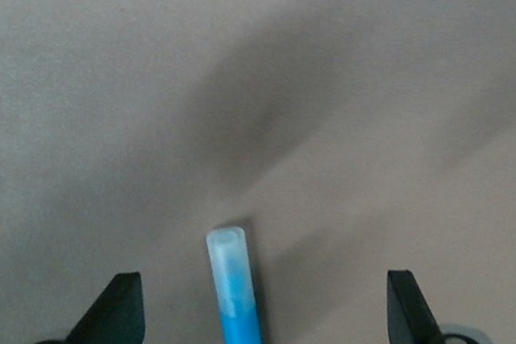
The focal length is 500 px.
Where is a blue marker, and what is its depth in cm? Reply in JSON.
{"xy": [226, 242], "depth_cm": 20.3}
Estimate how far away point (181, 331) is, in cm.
21.8
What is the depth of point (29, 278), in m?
0.20
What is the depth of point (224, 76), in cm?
18.7
